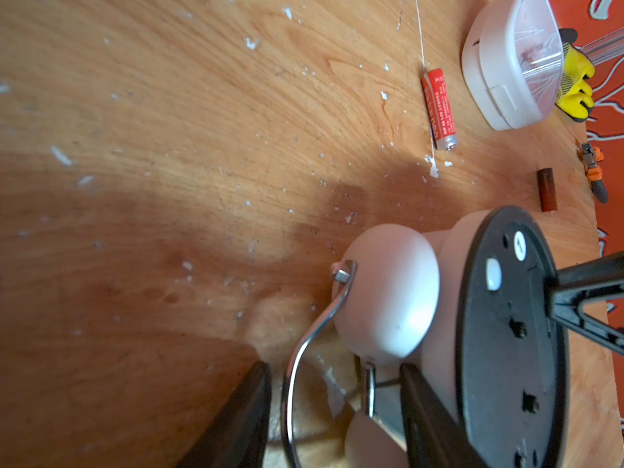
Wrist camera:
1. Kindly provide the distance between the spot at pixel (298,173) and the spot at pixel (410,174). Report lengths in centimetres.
Roughly 8.0 cm in a straight line.
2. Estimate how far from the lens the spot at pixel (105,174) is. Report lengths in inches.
Roughly 3.2 in from the viewpoint.
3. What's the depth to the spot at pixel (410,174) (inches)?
Roughly 6.3 in.
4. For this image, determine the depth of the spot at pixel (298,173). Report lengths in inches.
4.6 in, roughly.
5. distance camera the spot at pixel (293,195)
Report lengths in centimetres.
I'd say 11.4 cm.
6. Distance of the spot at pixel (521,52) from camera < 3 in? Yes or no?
No.
